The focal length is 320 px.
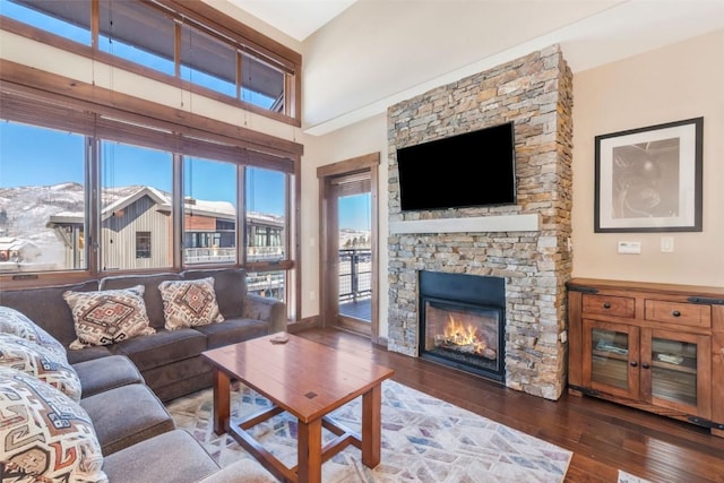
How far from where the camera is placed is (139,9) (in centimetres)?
317

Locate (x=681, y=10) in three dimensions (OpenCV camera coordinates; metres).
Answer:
(2.09, -1.51, 2.09)

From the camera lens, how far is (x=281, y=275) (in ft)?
14.5

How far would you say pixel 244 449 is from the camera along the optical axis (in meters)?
1.91

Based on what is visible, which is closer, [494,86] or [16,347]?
[16,347]

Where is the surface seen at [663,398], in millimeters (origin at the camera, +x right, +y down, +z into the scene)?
(2123, 1107, 2256)

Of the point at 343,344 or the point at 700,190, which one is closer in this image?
the point at 700,190

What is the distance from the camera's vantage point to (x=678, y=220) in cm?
244

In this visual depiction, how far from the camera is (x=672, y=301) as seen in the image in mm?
2197

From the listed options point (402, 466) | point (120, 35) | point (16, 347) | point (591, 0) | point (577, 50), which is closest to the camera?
point (16, 347)

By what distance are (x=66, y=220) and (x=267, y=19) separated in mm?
3201

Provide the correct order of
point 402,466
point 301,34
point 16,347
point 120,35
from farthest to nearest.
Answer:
point 301,34, point 120,35, point 402,466, point 16,347

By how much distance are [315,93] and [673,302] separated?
419cm

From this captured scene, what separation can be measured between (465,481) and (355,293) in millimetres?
3139

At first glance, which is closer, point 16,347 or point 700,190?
point 16,347

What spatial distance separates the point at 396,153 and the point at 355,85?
94cm

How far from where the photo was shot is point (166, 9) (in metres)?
3.29

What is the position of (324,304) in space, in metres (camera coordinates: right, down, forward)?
(-0.55, 0.93, 4.69)

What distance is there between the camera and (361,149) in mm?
4215

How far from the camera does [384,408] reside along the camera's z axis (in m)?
2.43

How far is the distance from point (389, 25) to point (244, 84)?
1.89m

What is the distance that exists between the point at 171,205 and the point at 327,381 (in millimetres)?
2689

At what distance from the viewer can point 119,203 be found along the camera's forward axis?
304 cm
